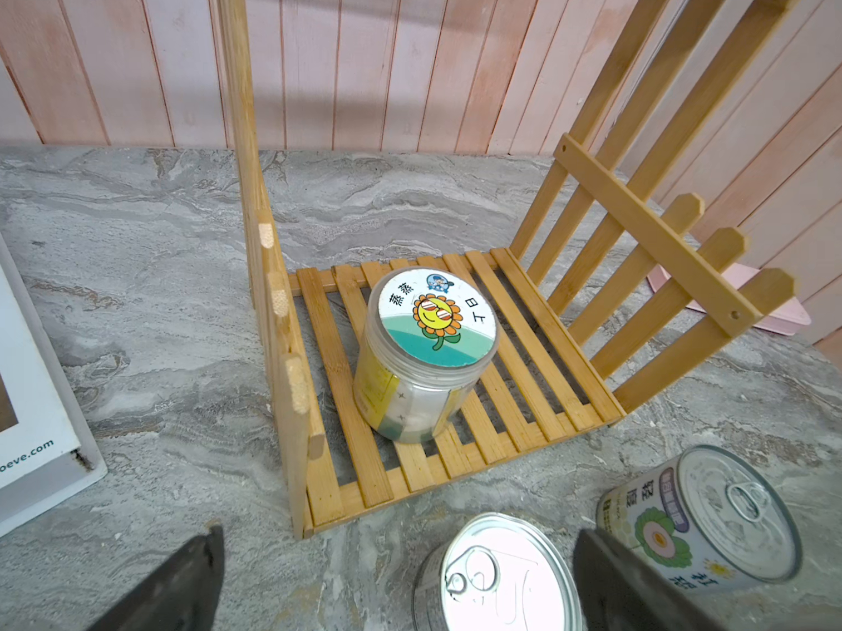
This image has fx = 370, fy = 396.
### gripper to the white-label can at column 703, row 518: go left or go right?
Right

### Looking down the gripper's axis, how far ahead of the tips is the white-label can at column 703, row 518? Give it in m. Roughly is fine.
Around 0.08 metres

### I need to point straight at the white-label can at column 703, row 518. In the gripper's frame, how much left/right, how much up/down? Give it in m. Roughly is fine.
0.17 metres right, then 0.10 metres down

